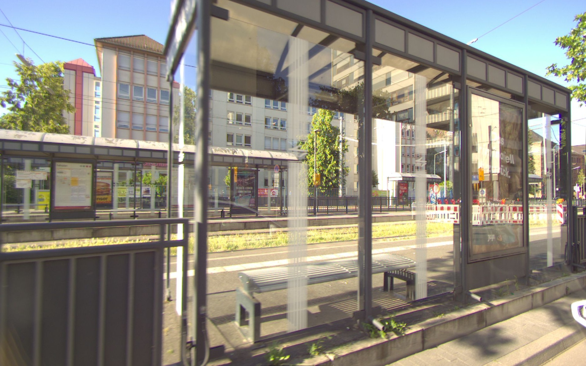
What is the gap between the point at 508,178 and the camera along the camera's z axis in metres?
3.79

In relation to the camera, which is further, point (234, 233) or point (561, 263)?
point (234, 233)

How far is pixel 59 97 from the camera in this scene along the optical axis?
34578 mm

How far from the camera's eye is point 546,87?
14.2ft

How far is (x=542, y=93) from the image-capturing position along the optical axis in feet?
14.0

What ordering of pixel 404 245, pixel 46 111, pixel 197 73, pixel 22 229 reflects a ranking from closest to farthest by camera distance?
pixel 197 73 → pixel 404 245 → pixel 22 229 → pixel 46 111

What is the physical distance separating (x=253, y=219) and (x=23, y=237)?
7.05m

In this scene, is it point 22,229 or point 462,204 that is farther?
point 22,229

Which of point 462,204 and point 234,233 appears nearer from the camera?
point 462,204

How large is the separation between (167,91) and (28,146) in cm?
971

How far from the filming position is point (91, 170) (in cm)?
1181

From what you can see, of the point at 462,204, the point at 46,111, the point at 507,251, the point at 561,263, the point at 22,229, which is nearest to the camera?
the point at 462,204

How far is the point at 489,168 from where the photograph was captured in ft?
11.6

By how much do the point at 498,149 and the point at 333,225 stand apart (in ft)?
31.0

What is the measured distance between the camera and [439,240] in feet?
22.5

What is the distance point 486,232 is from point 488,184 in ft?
1.78

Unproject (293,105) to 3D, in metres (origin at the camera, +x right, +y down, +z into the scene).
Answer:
(-0.01, -0.56, 2.20)

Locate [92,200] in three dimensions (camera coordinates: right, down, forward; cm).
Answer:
(-798, 56, 1183)

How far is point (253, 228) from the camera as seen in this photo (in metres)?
11.9

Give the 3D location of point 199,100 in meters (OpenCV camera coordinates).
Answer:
(-0.58, -0.49, 1.81)

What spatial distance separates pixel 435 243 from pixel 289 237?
4.39 m

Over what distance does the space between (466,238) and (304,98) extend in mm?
2433

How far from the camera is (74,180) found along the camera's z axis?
11549mm
